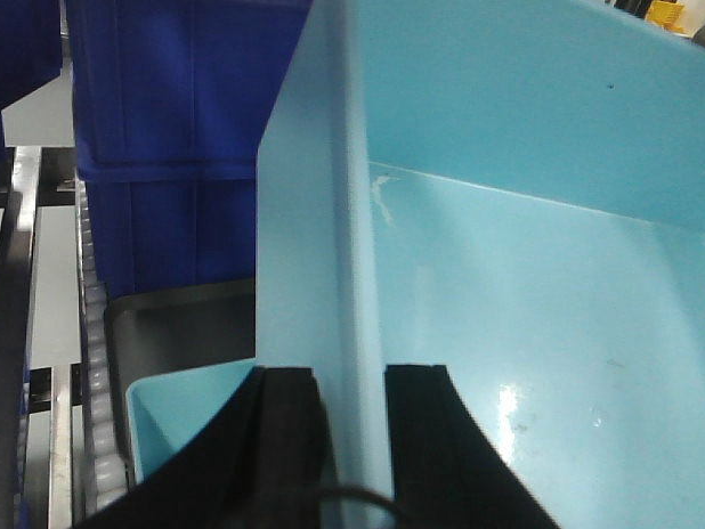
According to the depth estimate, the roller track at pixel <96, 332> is 620 millimetres from the camera.
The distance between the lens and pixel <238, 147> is 579 millimetres.
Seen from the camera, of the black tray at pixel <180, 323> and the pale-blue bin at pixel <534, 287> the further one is the black tray.
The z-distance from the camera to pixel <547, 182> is 280 millimetres.
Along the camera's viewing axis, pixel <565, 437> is 242 millimetres out.
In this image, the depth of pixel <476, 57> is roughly 238 millimetres.
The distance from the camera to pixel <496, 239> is 262 millimetres.
